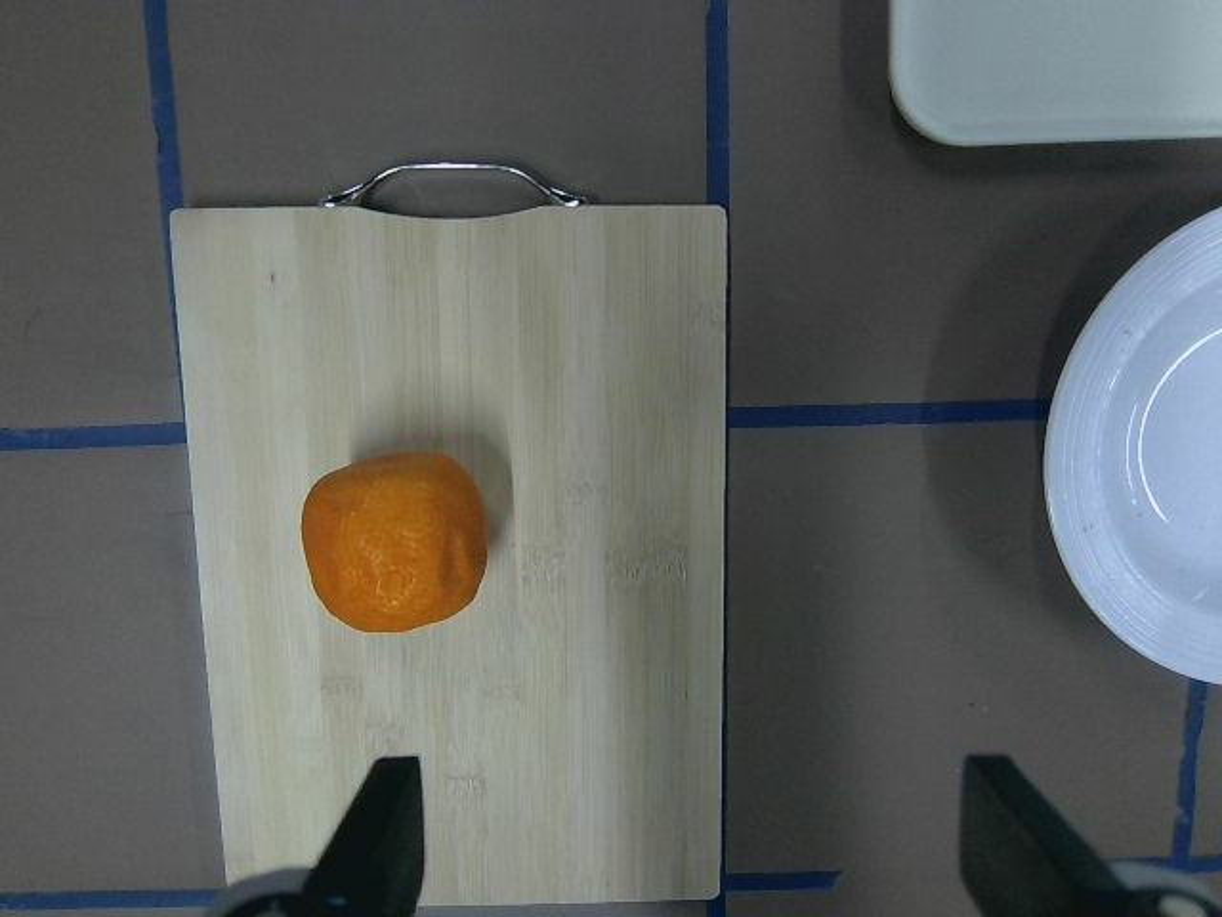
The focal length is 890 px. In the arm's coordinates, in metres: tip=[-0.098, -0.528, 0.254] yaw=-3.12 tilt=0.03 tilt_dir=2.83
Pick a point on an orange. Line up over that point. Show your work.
Orange: pixel (392, 524)
Spot straight below the gripper: (631, 518)
Error right in the image ≈ -0.095 m
Error up in the image ≈ 0.012 m
Image right, in the arm's axes = (cos(yaw), sin(yaw)) = (cos(-3.12), sin(-3.12)) = (-1.000, -0.022)
Image up, in the arm's axes = (-sin(yaw), cos(yaw)) = (0.022, -1.000)
Move = error right × image right + error up × image up = -0.095 × (-1.000, -0.022) + 0.012 × (0.022, -1.000) = (0.095, -0.010) m
Target = tip + move = (-0.098, -0.528) + (0.095, -0.010) = (-0.003, -0.538) m
Distance to move = √(0.095² + (-0.010)²) = 0.096 m
Lined up to begin with (within 0.02 m)? 0.096 ≥ 0.02, so no
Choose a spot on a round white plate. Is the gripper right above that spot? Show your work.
Round white plate: pixel (1135, 425)
Spot straight below the gripper: (631, 518)
Error right in the image ≈ 0.230 m
Error up in the image ≈ 0.040 m
Image right, in the arm's axes = (cos(yaw), sin(yaw)) = (cos(-3.12), sin(-3.12)) = (-1.000, -0.022)
Image up, in the arm's axes = (-sin(yaw), cos(yaw)) = (0.022, -1.000)
Move = error right × image right + error up × image up = 0.230 × (-1.000, -0.022) + 0.040 × (0.022, -1.000) = (-0.229, -0.045) m
Target = tip + move = (-0.098, -0.528) + (-0.229, -0.045) = (-0.327, -0.573) m
Distance to move = √((-0.229)² + (-0.045)²) = 0.233 m
Lined up (within 0.02 m)? 0.233 ≥ 0.02, so no
